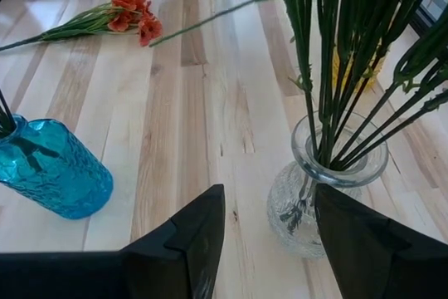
With 5.2 centimeters more along my pointing direction, would I still be short of the vase at 41,162? (yes/no)
yes
Is the vase at 41,162 rightward of where the gripper currently is? (yes/no)
no
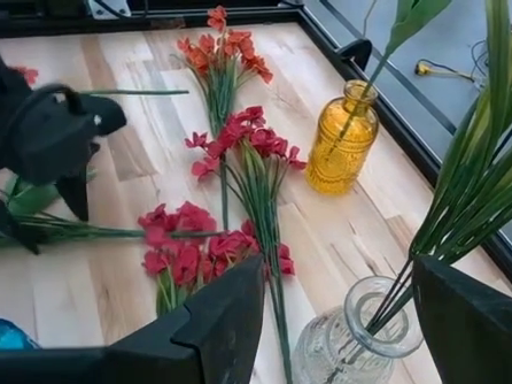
With 20 centimeters more along my pointing direction, would I still be short of the vase at 339,154? (yes/no)
yes
